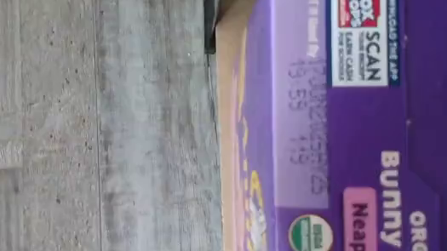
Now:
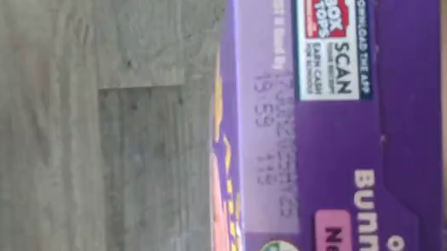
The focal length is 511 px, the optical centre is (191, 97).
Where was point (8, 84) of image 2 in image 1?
out of view
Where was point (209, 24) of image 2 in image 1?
[57, 88]
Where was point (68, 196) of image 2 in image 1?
out of view
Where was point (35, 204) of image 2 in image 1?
out of view
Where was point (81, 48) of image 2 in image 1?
out of view
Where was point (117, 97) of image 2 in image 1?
out of view
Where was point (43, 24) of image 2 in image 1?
out of view
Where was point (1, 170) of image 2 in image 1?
out of view
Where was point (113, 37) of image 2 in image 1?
out of view
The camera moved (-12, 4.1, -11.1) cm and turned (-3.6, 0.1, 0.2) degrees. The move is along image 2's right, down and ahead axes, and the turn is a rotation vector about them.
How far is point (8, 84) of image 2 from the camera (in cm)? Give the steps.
In image 1: out of view, so can't triangulate
Depth by eye ≈ 50.1 cm
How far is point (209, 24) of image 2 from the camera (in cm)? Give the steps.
In image 1: (57, 88)
Lens distortion: small
Without the rotation = (57, 88) rotated by (3.6, -0.1, -0.2) degrees = (56, 56)
Parallax in x = 56 − 209 = -153 px
Pixels from centre = 56 − 191 = -135 px
Depth = (focal length × move right − pixels from centre × move ahead) / parallax = (511 × (-12) − (-135) × (-11.1)) / (-153) = (-6132 − 1498.5) / (-153) = -7630.5 / (-153) = 49.9 cm
